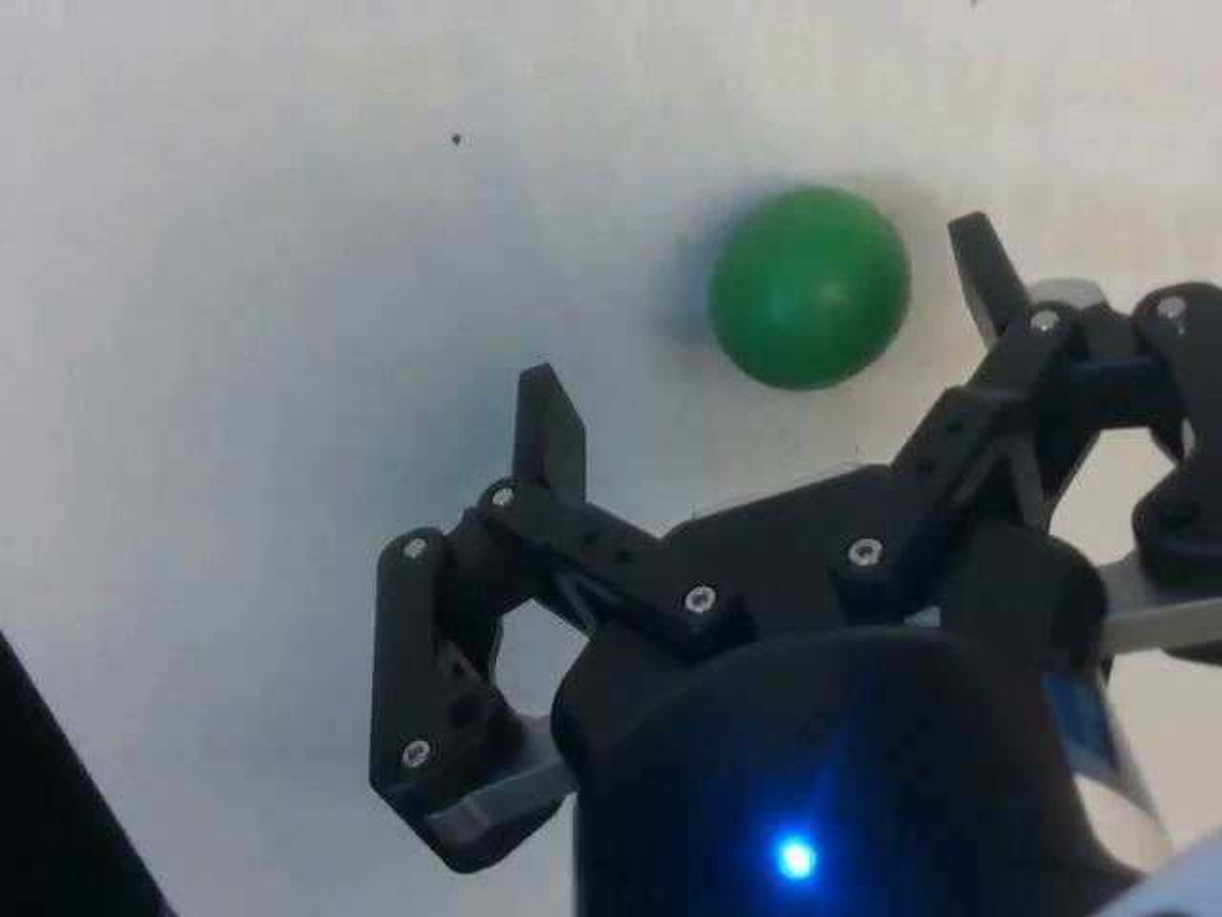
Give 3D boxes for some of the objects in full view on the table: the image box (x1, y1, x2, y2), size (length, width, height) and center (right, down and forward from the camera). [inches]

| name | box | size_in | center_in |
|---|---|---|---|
| green ball | [708, 187, 911, 390] | [1.6, 1.4, 1.7] | [1.7, -1.7, 10.1] |

